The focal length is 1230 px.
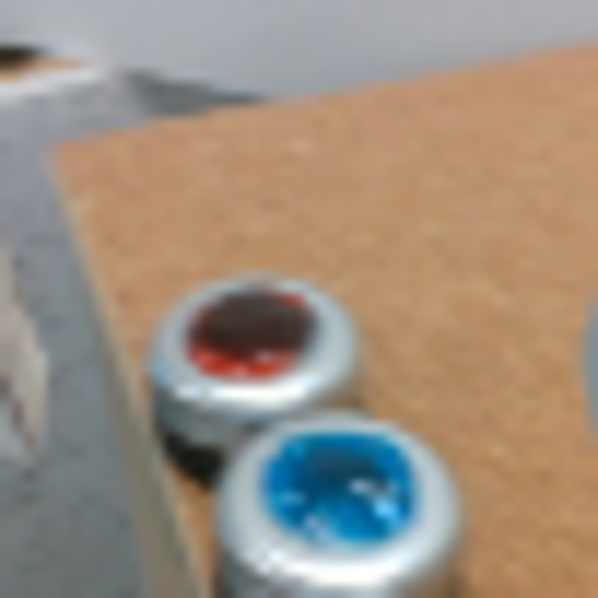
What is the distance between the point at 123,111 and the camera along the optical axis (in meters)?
1.223

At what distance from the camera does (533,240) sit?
1.614 ft

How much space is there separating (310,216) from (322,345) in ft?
0.448

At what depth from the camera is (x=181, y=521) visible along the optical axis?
38.0 cm

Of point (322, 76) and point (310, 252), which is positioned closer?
point (310, 252)

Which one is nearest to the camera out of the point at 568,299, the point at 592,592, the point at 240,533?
the point at 240,533

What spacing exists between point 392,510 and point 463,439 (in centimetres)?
8.2

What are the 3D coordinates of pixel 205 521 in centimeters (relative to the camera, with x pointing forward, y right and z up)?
(37.8, -2.9, -6.9)

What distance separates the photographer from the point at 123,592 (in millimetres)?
1536

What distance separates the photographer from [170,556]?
45.0cm

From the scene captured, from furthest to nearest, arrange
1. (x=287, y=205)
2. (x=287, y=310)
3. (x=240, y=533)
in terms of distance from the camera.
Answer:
1. (x=287, y=205)
2. (x=287, y=310)
3. (x=240, y=533)

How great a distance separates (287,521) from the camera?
324 millimetres

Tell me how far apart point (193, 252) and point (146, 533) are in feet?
0.478

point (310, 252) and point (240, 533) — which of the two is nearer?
point (240, 533)

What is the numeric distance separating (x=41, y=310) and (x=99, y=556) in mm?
360

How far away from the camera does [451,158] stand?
0.545 m

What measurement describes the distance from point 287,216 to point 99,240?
0.077m

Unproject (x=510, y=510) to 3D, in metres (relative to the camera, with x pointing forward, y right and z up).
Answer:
(0.377, 0.065, -0.066)

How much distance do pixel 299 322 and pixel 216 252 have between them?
4.40 inches

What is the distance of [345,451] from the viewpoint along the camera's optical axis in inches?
13.41

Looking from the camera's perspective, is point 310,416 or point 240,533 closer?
point 240,533

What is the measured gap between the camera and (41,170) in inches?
47.92

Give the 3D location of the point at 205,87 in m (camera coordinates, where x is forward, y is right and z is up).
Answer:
(1.252, -0.093, 0.210)
